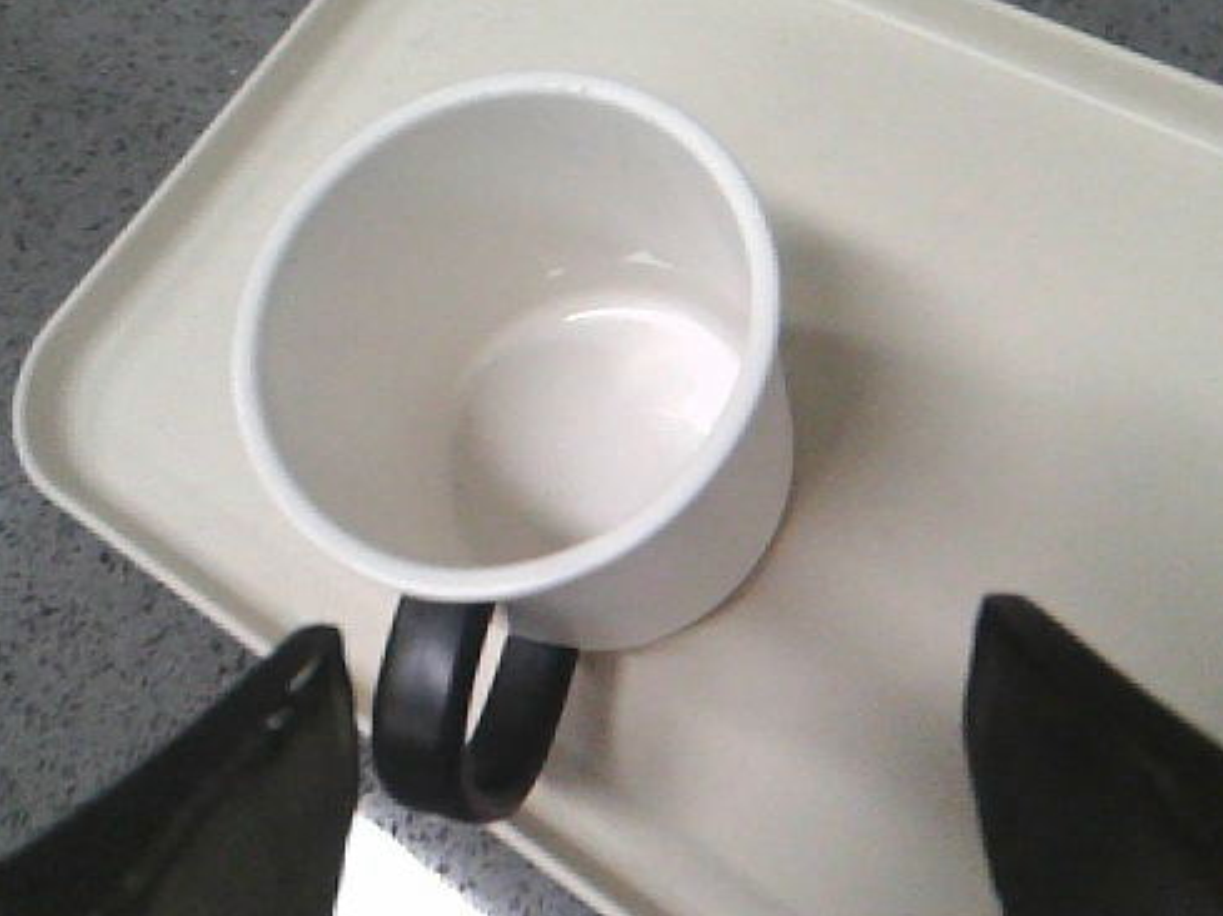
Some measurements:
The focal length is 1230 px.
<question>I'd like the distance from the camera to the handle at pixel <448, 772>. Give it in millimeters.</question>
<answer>199 mm</answer>
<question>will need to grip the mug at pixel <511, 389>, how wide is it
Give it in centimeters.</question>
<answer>8.3 cm</answer>
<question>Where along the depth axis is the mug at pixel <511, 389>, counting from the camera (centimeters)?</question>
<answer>29.7 cm</answer>
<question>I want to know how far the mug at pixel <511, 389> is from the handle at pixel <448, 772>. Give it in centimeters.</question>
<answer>11.5 cm</answer>
